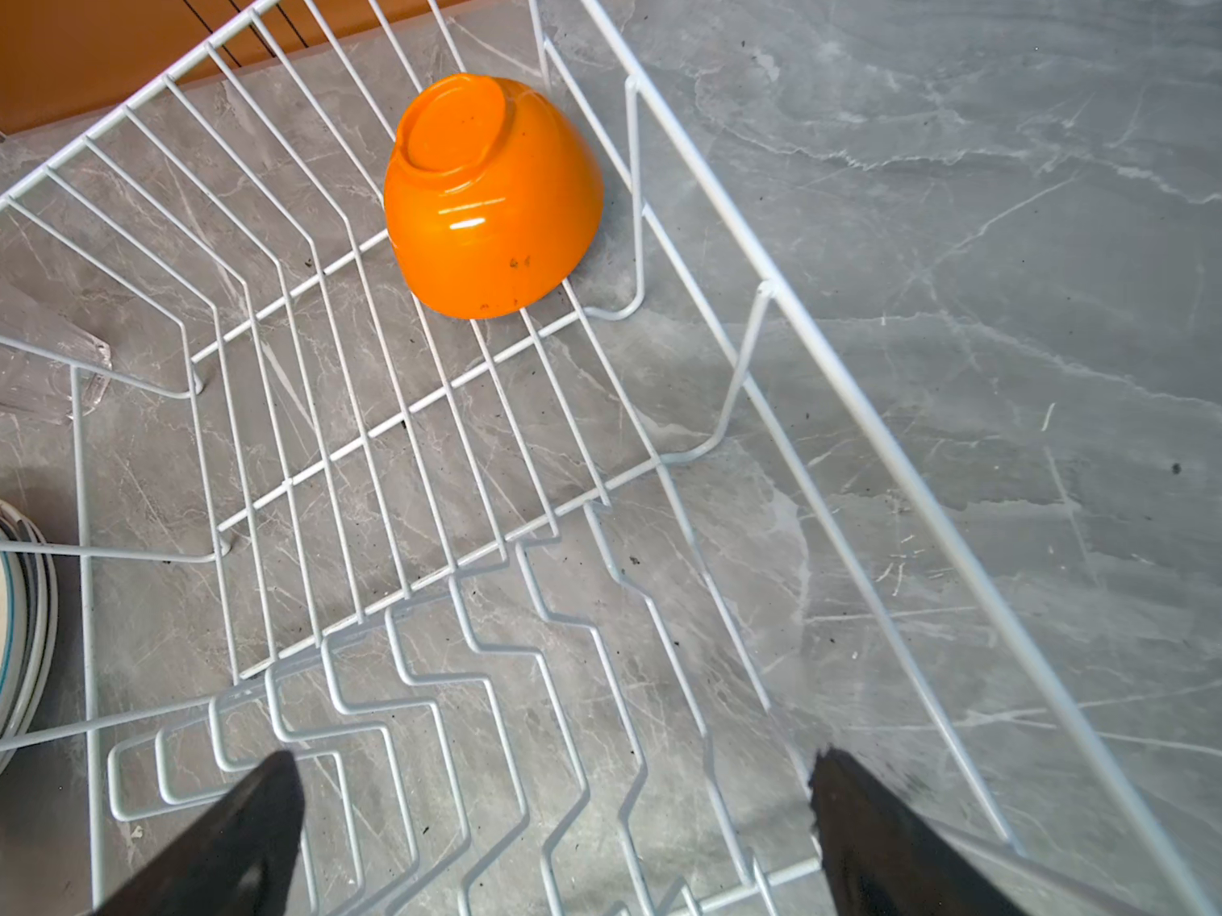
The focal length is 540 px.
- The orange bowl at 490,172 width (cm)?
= 10.4
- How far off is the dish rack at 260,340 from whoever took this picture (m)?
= 0.357
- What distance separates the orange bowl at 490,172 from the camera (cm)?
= 23.6
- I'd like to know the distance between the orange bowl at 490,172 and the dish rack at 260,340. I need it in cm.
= 21.0
